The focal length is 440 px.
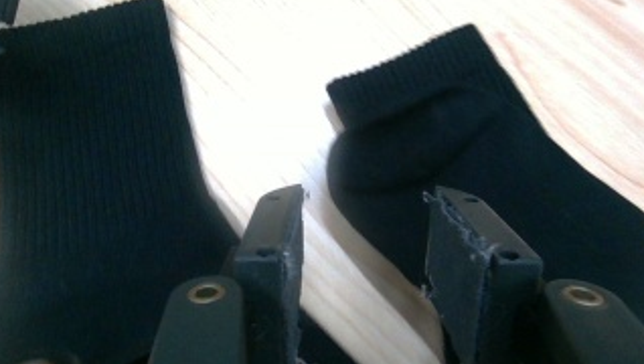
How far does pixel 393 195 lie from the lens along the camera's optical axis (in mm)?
157

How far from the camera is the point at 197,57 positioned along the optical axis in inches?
7.40

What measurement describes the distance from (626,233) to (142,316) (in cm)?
16.8

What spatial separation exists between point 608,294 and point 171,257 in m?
0.129

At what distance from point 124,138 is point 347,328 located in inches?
4.31

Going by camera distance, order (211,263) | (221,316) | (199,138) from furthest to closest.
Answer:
1. (199,138)
2. (211,263)
3. (221,316)

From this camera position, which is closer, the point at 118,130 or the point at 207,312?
the point at 207,312

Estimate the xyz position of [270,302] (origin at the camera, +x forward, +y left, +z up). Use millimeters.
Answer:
(74, 9, -20)

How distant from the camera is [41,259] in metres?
0.151

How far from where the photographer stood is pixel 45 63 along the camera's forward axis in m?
0.180

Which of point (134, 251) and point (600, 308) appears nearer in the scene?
point (600, 308)

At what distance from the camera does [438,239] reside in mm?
97

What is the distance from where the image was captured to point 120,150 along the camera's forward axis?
16.7 cm

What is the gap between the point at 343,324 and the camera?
14.9 centimetres

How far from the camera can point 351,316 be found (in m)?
0.150

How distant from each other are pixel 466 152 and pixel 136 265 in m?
0.125

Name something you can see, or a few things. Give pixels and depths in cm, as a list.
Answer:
- long sock (86,183): 16.2 cm

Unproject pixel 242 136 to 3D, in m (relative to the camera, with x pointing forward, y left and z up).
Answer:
(0.175, 0.031, 0.018)
